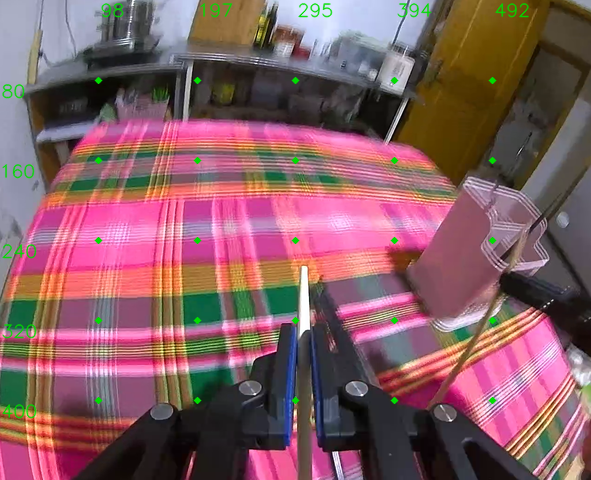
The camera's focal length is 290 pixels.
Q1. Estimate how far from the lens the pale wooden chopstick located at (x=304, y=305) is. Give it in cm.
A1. around 13.3 cm

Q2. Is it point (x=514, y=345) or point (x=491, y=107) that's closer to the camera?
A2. point (x=514, y=345)

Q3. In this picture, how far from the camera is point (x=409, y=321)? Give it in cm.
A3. around 28.6 cm

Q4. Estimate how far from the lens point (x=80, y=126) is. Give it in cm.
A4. around 91.0 cm

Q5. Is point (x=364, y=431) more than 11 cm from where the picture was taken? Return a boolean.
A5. false

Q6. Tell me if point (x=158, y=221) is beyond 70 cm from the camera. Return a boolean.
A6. false

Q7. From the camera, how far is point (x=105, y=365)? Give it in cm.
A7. around 17.9 cm

